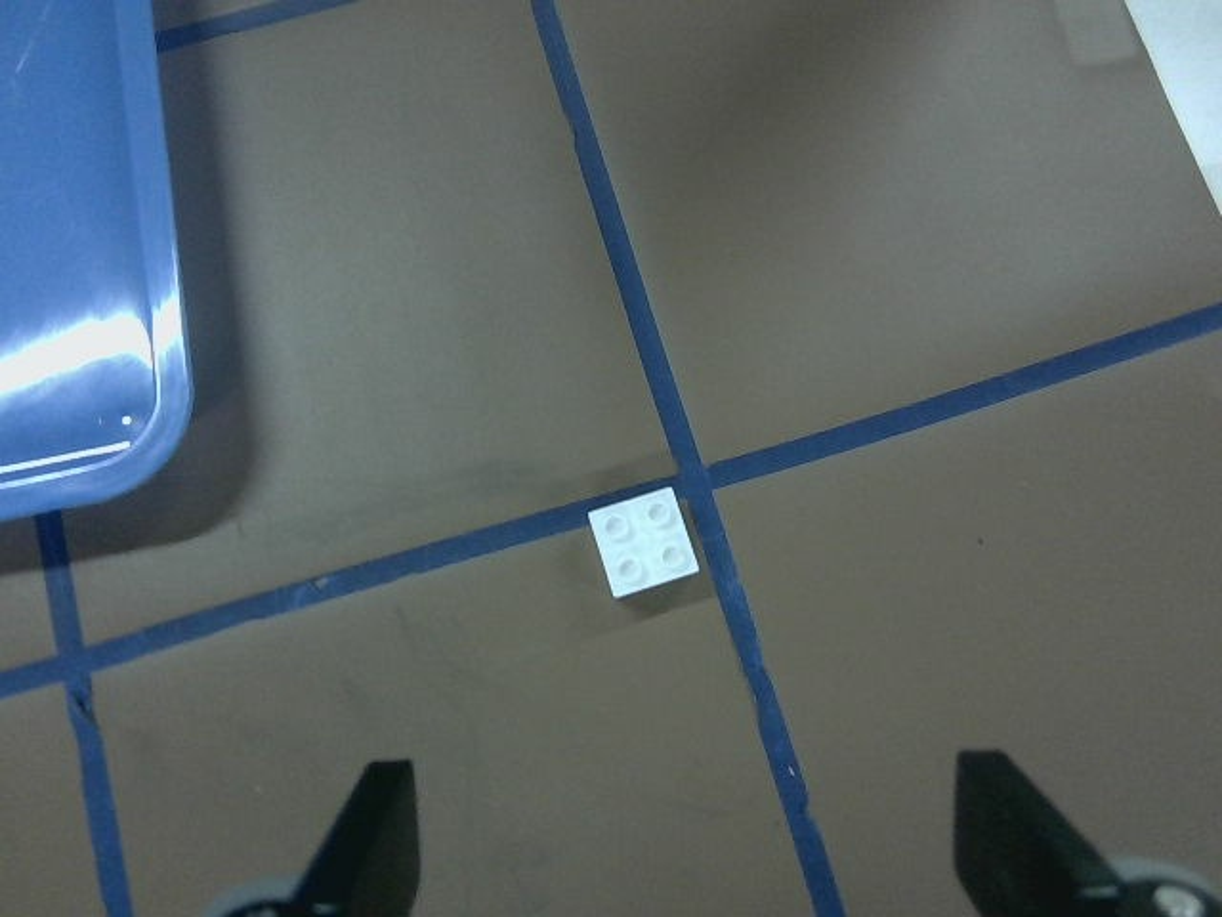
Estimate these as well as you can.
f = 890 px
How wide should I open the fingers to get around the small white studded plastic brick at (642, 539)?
Roughly 3 cm.
